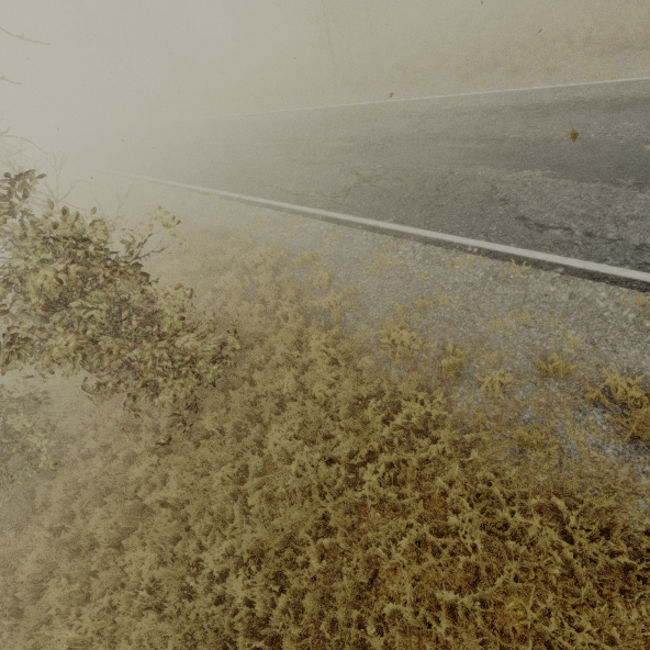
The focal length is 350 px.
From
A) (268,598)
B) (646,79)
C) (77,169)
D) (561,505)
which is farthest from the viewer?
(77,169)

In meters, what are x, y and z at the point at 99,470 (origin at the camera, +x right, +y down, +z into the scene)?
(-4.80, 3.09, 7.45)

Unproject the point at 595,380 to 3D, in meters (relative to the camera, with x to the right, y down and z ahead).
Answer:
(4.01, 0.82, 5.25)

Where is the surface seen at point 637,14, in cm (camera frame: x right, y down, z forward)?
(1032, -1025, 1162)

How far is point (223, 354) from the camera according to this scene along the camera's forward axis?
728 cm

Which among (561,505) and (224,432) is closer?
(561,505)

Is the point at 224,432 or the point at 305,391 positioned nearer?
the point at 305,391

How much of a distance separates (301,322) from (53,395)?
749cm

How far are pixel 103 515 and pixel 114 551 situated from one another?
773mm

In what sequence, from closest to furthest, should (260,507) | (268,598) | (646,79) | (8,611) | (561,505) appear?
1. (561,505)
2. (268,598)
3. (260,507)
4. (8,611)
5. (646,79)

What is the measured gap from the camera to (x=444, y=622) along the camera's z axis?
13.5 ft

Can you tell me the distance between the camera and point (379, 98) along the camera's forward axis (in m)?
15.6

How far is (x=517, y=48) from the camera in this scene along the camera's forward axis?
14122mm

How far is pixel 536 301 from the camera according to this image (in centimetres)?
644

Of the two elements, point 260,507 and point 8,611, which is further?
point 8,611

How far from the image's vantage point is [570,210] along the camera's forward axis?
724cm

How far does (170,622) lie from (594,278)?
8772mm

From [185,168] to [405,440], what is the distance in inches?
744

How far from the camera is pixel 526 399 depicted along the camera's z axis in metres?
5.42

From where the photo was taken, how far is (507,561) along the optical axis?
428 centimetres
